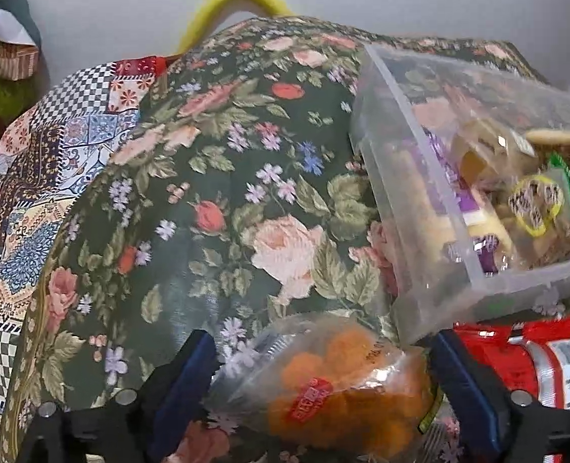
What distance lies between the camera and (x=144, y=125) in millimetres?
274

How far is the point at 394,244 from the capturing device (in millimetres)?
156

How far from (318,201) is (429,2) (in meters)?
1.42

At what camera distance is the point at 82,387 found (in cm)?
14.4

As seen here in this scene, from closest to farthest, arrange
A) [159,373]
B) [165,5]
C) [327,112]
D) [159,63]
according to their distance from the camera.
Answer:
[159,373] → [327,112] → [159,63] → [165,5]

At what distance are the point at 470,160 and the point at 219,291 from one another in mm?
141

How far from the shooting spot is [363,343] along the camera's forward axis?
11.0 cm

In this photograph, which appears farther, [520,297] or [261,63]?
[261,63]

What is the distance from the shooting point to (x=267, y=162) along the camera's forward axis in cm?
19.7

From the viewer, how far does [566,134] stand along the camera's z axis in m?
0.15

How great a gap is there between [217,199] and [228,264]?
0.134 feet

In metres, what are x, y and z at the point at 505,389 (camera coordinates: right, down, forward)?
(0.059, 0.043, 0.061)

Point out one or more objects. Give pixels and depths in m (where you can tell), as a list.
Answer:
- clear plastic bin [430, 287]
- red packet [552, 368]: 0.088 m

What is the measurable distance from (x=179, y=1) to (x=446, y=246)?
1.29 meters

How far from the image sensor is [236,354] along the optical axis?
0.14m

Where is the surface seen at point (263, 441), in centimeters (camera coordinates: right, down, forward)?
(-1.3, 9.4, 11.8)

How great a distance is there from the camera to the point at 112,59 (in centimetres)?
102.4

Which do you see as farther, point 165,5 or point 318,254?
point 165,5
